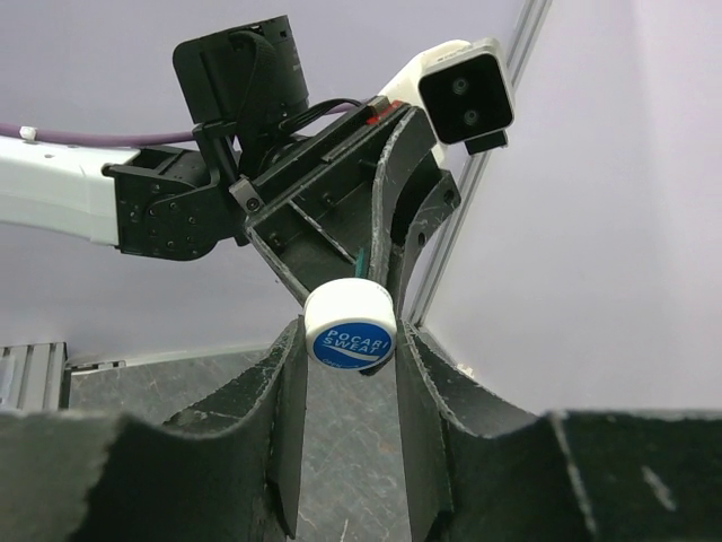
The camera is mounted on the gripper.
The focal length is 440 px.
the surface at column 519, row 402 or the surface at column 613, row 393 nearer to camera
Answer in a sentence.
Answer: The surface at column 613, row 393 is closer.
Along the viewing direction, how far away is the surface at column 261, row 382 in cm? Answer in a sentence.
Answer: That's 9.4 cm.
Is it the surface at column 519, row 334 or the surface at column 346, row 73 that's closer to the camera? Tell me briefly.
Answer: Looks like the surface at column 346, row 73.
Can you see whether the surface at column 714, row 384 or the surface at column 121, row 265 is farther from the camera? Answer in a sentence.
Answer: My answer is the surface at column 121, row 265.
